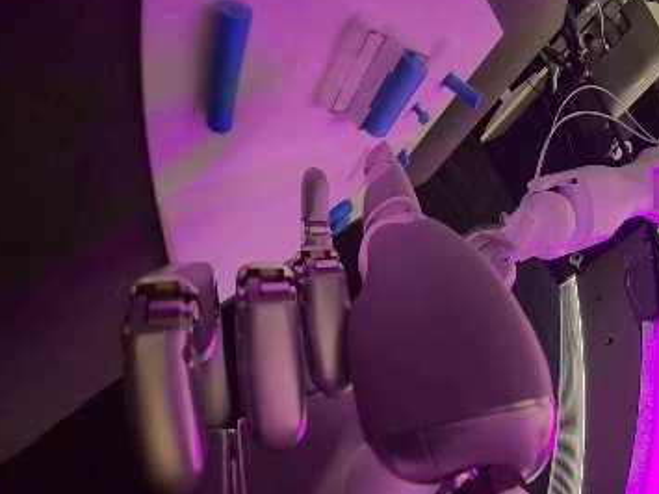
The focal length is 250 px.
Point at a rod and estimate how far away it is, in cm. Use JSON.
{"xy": [227, 65], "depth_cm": 8.1}
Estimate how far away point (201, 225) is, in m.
0.17
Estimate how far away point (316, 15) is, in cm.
10.8
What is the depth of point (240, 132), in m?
0.13
